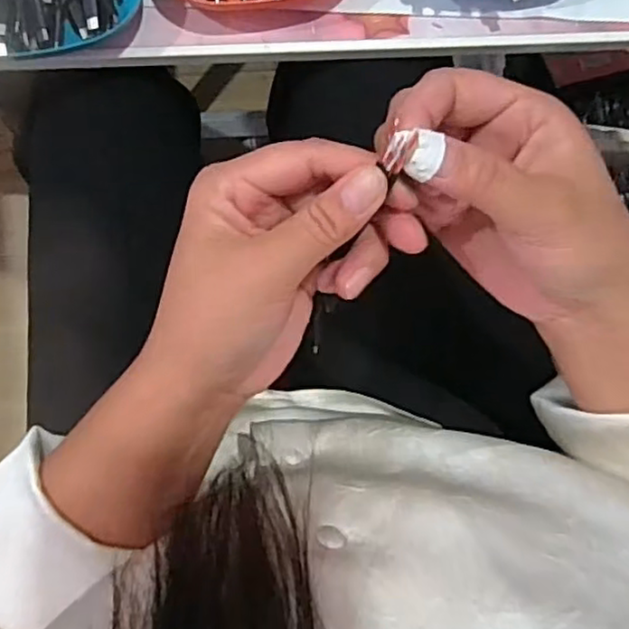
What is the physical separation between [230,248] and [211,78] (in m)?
0.730

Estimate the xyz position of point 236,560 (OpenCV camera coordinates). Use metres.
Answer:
(-0.032, 0.090, 0.276)

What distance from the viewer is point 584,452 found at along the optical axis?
0.356 meters

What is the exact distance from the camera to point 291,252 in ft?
0.798

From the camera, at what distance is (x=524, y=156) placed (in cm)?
26.2

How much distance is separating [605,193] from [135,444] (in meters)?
0.212

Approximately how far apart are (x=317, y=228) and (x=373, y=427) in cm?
14.4

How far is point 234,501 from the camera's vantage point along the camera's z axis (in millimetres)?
300

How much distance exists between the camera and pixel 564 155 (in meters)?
0.258

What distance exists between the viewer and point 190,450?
0.293 metres

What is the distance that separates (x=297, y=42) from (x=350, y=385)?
22.9 cm

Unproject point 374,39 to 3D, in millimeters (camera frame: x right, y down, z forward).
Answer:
(38, -176, 397)

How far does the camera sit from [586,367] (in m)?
0.315

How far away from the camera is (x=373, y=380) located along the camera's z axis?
458 millimetres

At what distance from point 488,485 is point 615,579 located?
5.8cm

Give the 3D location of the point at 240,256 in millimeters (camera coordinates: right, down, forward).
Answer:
(-28, -23, 245)

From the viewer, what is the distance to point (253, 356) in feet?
0.872
